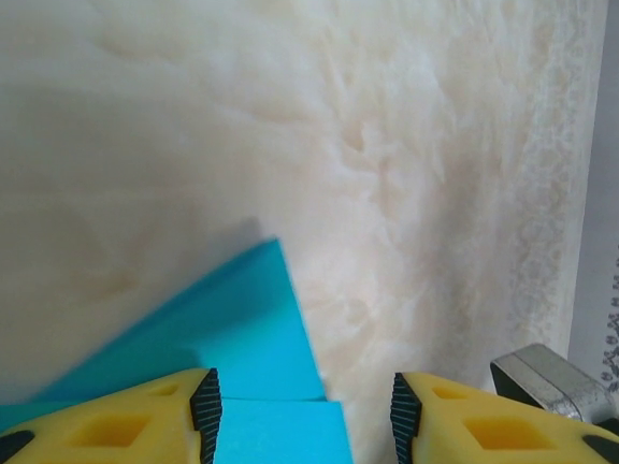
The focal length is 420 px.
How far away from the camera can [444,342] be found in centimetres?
21.9

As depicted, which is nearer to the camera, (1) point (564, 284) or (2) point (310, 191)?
(2) point (310, 191)

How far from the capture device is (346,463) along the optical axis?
0.156m

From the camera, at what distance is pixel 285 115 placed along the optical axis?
0.111 meters

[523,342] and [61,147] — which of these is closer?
[61,147]

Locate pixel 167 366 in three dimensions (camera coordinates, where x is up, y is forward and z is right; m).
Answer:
(-0.030, 0.092, -0.031)

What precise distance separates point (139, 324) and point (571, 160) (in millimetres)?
480

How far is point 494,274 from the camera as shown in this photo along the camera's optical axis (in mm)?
274

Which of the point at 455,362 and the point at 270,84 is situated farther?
the point at 455,362

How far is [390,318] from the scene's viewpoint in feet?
0.557

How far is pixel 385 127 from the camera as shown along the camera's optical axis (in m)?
0.151

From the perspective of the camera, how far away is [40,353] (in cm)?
7.2

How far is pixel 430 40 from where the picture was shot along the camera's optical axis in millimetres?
169

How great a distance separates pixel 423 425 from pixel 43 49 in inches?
3.56

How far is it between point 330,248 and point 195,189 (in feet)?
0.177

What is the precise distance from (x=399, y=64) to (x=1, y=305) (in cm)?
13.9

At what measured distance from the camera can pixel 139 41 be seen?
0.260 ft

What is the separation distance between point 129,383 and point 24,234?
0.037m

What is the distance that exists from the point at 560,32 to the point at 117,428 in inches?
15.97

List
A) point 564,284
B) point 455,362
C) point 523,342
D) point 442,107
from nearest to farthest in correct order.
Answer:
point 442,107 < point 455,362 < point 523,342 < point 564,284

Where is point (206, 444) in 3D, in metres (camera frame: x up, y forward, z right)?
(-0.045, 0.088, -0.022)

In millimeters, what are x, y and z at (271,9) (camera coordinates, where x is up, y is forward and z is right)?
(55, 104, -9)

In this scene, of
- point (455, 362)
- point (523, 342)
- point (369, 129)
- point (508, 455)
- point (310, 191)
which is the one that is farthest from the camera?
point (523, 342)
